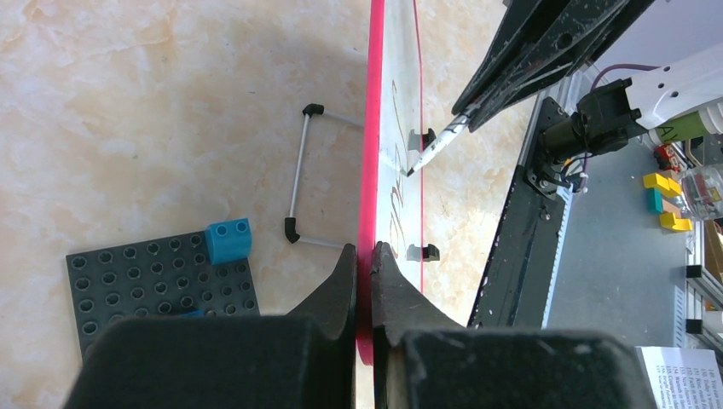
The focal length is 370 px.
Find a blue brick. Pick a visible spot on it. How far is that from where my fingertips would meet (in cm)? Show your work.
Where the fingertips would meet: at (367, 252), depth ≈ 14.9 cm
Blue brick: at (227, 233), depth ≈ 29.9 cm
Forward = object depth − fingertip depth = 29.9 − 14.9 = 15.0 cm
Right of the fingertips ≈ -11.4 cm
Down from the fingertips ≈ 0.5 cm
Total distance = √(forward² + right² + down²) = √(15.0² + (-11.4)² + 0.5²) = 18.8 cm
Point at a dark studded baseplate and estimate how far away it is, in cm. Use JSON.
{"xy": [152, 277], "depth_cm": 29.1}
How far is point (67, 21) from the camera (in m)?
0.313
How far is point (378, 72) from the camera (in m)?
0.162
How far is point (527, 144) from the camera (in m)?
0.600
